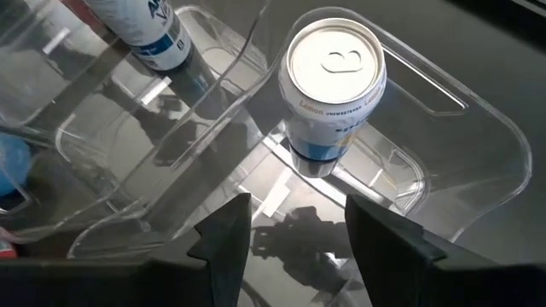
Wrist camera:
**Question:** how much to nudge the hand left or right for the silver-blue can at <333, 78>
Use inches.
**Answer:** Laterally, the silver-blue can at <333, 78> lies away from the gripper tips by 0.9 in to the right.

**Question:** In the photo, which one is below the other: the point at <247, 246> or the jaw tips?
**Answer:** The point at <247, 246> appears below the jaw tips in the photo.

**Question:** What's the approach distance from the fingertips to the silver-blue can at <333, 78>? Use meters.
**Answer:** To be level with the silver-blue can at <333, 78>, the gripper must still advance 0.067 m.

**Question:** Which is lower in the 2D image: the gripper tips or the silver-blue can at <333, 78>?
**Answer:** In the 2D image, the gripper tips appear lower than the silver-blue can at <333, 78>.

